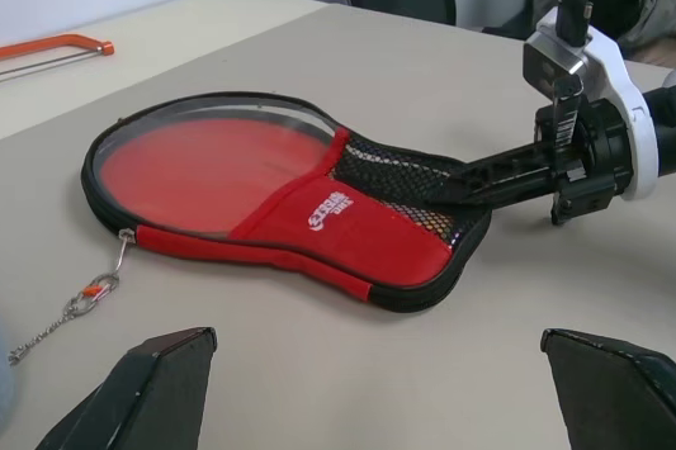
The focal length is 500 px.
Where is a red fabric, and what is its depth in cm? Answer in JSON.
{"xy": [164, 242], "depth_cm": 30.0}
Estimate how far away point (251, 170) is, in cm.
36.9
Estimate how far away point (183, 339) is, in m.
0.089
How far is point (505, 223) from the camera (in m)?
0.358
